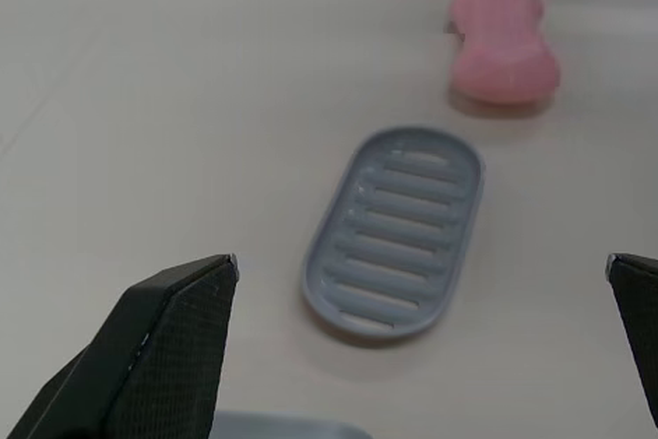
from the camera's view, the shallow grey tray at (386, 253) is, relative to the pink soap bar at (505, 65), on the left.
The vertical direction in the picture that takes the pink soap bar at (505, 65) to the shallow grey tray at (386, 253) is down.
